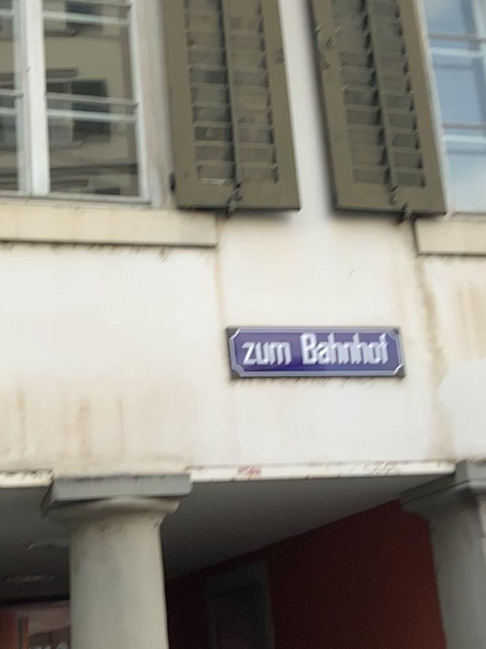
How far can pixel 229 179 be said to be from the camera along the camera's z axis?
4.00 metres

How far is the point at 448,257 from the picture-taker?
424cm

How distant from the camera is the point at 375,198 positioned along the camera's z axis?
4.20m

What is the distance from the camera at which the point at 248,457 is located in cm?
367

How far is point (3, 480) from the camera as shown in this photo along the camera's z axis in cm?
339

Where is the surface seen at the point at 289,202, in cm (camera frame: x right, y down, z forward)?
(19, -50, 408)

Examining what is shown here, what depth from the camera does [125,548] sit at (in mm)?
3434

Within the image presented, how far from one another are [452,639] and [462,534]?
446 millimetres

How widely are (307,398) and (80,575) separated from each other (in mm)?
1107

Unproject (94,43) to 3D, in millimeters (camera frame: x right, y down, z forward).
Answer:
(-632, -1186, 4164)

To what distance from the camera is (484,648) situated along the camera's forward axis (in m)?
3.88

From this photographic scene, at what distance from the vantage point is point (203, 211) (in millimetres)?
3937

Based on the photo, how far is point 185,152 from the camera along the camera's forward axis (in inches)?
157

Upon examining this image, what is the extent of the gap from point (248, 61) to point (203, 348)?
1300mm

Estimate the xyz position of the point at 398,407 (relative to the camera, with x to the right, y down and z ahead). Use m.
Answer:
(0.63, 0.34, 3.94)
